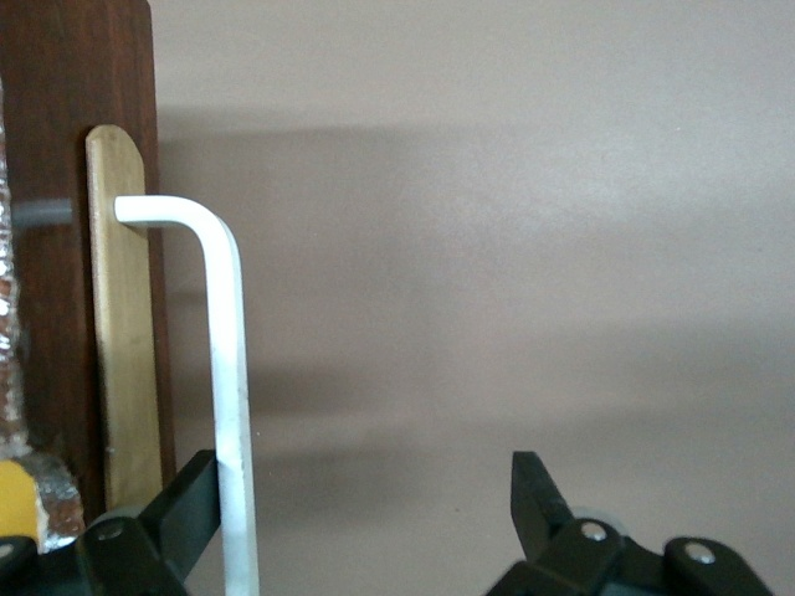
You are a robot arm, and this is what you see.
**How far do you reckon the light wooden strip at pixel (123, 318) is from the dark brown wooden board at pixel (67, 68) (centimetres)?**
7

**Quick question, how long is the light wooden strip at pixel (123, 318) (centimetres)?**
11

